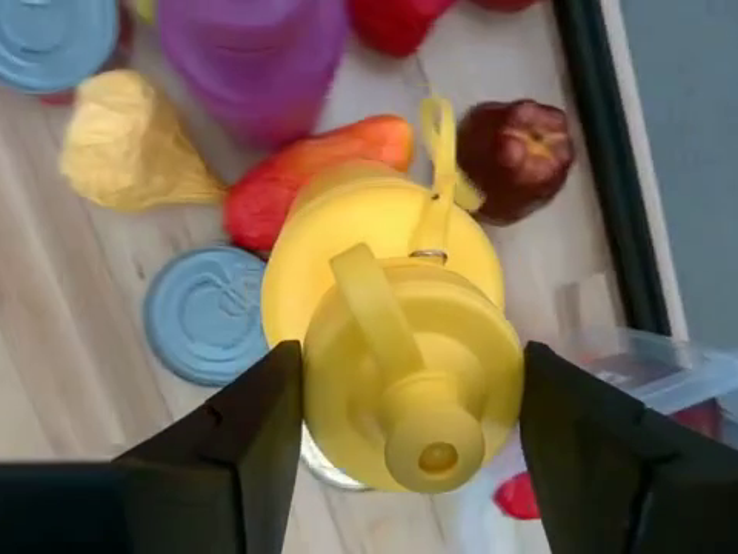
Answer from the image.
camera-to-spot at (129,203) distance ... 0.268 m
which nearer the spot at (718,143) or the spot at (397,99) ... the spot at (397,99)
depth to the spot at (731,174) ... 1.317 m
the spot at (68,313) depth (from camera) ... 0.309 m
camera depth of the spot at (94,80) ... 0.246 m
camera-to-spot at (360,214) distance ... 0.112 m
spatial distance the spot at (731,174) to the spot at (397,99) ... 1.372 m
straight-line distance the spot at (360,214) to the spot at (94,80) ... 0.209 m
